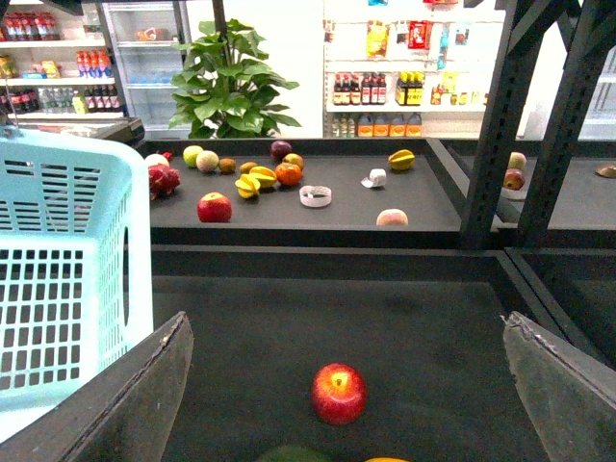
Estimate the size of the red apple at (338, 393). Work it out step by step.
True size ≈ 8.2 cm
Edges: (338, 363), (338, 424)
Size in the image = 424 - 363 = 61 px
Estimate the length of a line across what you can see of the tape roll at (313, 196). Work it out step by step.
True size ≈ 9.1 cm
Edges: (300, 196), (331, 196)
Size in the image = 331 - 300 = 31 px
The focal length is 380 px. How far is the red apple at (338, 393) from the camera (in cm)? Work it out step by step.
Depth = focal length * true size / size in the image = 380 * 8.2 / 61 = 51.1 cm
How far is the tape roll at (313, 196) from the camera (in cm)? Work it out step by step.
Depth = focal length * true size / size in the image = 380 * 9.1 / 31 = 111.5 cm
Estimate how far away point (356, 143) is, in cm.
145.5
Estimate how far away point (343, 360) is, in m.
0.647
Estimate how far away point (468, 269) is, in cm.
81.2
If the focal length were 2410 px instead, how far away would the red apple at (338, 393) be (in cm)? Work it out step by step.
Depth = focal length * true size / size in the image = 2410 * 8.2 / 61 = 324.0 cm
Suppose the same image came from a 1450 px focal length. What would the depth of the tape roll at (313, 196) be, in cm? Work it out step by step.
Depth = focal length * true size / size in the image = 1450 * 9.1 / 31 = 425.6 cm
